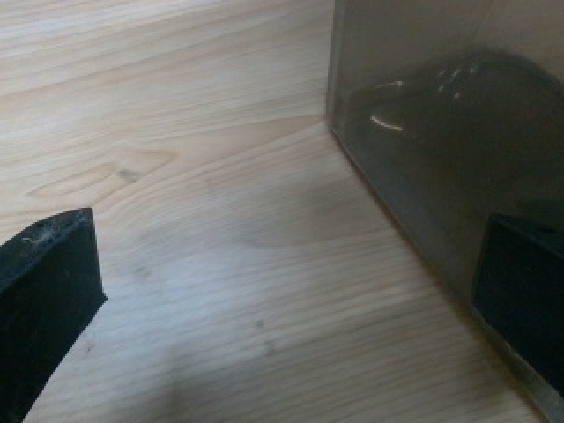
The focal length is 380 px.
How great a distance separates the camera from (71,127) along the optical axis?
170mm

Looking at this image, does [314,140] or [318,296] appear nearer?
[318,296]

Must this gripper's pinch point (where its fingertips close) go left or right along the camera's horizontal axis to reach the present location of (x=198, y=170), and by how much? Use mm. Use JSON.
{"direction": "left", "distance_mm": 36}

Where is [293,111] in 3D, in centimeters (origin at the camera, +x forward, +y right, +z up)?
(18.2, 0.5, 4.7)

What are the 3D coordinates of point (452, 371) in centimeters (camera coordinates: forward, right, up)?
(12.8, 5.5, -5.2)

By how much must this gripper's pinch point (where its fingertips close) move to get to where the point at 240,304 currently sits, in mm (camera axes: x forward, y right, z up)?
(20, -15, -25)

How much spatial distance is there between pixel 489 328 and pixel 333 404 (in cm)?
5.7

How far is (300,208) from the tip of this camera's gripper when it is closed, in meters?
0.043

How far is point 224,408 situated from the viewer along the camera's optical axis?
11.6 centimetres

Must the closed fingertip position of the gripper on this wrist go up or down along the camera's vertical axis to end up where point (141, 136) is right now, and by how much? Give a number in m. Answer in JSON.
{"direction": "up", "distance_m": 0.042}

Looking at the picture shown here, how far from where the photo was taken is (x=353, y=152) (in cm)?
16.5

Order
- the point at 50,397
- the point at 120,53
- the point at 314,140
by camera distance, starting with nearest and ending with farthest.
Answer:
the point at 50,397 < the point at 314,140 < the point at 120,53

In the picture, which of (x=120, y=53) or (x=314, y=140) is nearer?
(x=314, y=140)

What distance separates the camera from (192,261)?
0.460 feet

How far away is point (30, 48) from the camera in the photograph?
0.196m

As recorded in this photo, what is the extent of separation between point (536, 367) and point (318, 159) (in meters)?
0.111

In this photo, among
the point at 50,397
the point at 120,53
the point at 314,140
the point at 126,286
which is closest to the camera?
the point at 50,397

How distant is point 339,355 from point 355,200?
0.062 meters

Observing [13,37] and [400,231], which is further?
[13,37]

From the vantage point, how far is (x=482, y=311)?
3.44 inches

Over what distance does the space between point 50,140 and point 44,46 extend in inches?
2.78

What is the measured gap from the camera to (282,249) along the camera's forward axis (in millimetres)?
145

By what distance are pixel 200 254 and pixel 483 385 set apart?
0.340 feet

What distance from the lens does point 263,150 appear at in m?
0.169

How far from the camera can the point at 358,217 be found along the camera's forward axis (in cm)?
15.5

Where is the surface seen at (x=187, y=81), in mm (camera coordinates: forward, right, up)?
(189, -48, 65)
